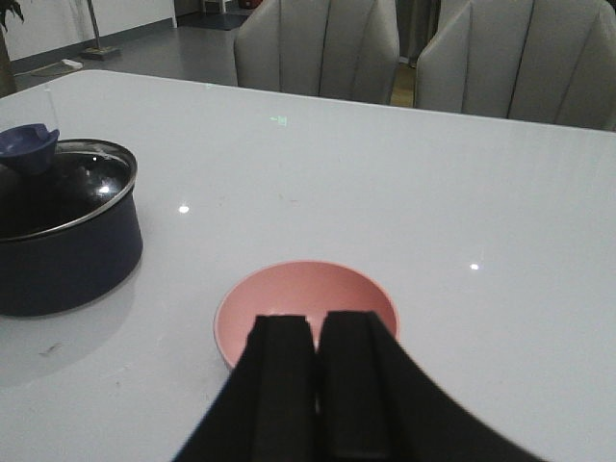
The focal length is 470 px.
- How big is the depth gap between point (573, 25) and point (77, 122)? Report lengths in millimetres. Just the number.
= 279
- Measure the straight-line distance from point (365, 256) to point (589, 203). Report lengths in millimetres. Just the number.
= 310
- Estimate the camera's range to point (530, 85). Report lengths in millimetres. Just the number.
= 1180
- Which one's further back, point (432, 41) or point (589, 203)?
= point (432, 41)
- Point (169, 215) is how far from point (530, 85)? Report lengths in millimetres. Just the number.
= 997
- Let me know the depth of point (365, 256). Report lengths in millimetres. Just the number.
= 505
